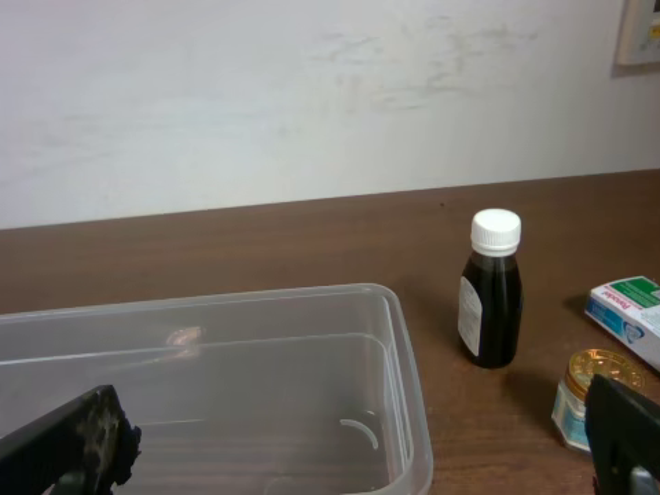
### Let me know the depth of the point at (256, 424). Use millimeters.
308 millimetres

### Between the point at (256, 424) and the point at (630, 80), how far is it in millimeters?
601 millimetres

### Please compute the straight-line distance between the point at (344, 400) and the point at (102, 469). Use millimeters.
233 millimetres

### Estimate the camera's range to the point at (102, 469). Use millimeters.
83 millimetres

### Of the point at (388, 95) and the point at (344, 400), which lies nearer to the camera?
the point at (344, 400)

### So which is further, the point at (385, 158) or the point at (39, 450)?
the point at (385, 158)

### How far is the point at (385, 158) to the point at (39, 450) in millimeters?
595 millimetres

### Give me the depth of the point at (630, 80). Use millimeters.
557 millimetres

